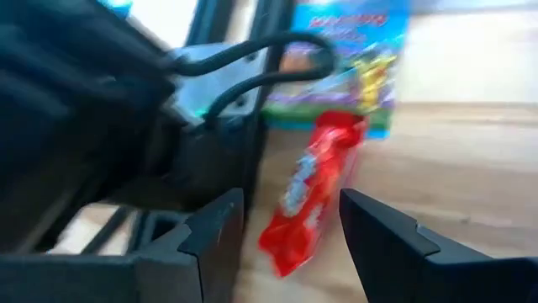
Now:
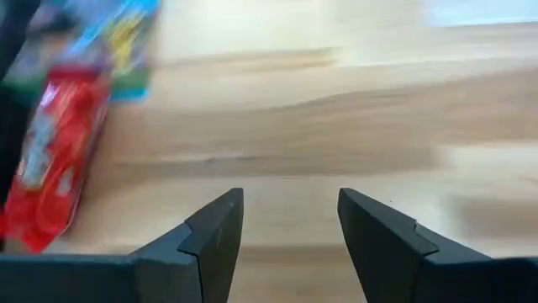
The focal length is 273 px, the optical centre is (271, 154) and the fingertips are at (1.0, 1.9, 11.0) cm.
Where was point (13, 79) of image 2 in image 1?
[268, 106]
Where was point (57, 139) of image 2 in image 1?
[315, 176]
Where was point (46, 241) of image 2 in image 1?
[290, 268]
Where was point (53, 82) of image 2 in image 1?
[321, 123]
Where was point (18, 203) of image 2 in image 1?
[276, 228]
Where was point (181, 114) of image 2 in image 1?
[429, 164]
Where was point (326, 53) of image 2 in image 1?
out of view
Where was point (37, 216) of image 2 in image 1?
[287, 243]
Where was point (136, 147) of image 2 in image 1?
[375, 190]
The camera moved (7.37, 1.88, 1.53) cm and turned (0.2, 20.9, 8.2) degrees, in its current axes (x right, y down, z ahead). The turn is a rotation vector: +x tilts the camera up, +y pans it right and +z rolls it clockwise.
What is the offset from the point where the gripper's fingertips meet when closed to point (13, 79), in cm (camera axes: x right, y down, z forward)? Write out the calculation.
In image 1: (268, 106)
Lens distortion: small
Without the rotation = (268, 106) rotated by (-0.2, -20.9, -8.2) degrees = (156, 112)
Shift in x = 156 - 13 = 143 px
Pixels from centre = 156 - 271 = -115 px
Depth = (focal length × move right - pixels from centre × move ahead) / shift = (273 × 7.37 - (-115) × 1.53) / 143 = (2012.01 - (-175.95)) / 143 = 2187.96 / 143 = 15.3 cm
Right of the camera = (x - centre x) × depth / focal length = (13 - 271) × 15.3 / 273 = -14.5 cm
Down from the camera = (y - centre y) × depth / focal length = (79 - 154) × 15.3 / 273 = -4.2 cm
Offset = (right, down, depth) - fingertips = (-14.5, -4.2, 15.3) - (1.0, 1.9, 11.0) = (-15.5, -6.1, 4.3) cm
Is that point where the fingertips would close? no
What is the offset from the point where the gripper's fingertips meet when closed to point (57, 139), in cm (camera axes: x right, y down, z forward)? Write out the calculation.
In image 1: (315, 176)
Lens distortion: small
Without the rotation = (315, 176) rotated by (-0.2, -20.9, -8.2) degrees = (217, 178)
Shift in x = 217 - 57 = 160 px
Pixels from centre = 217 - 271 = -54 px
Depth = (focal length × move right - pixels from centre × move ahead) / shift = (273 × 7.37 - (-54) × 1.53) / 160 = (2012.01 - (-82.62)) / 160 = 2094.63 / 160 = 13.1 cm
Right of the camera = (x - centre x) × depth / focal length = (57 - 271) × 13.1 / 273 = -10.3 cm
Down from the camera = (y - centre y) × depth / focal length = (139 - 154) × 13.1 / 273 = -0.7 cm
Offset = (right, down, depth) - fingertips = (-10.3, -0.7, 13.1) - (1.0, 1.9, 11.0) = (-11.3, -2.6, 2.1) cm
Is that point where the fingertips would close? no
